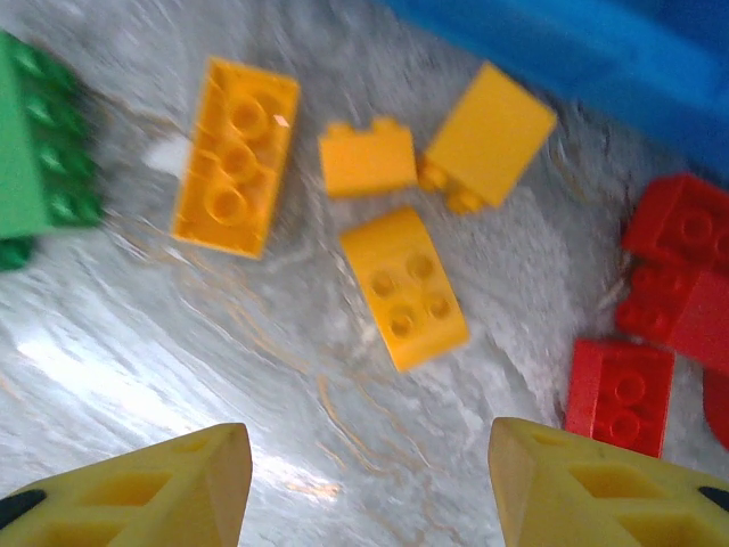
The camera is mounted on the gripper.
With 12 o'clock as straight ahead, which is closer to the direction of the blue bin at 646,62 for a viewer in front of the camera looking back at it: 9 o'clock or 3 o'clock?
9 o'clock
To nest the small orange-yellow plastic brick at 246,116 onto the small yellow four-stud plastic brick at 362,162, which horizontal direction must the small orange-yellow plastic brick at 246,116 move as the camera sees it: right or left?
right
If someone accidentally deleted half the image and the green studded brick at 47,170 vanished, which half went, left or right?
left
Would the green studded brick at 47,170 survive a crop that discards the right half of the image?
yes
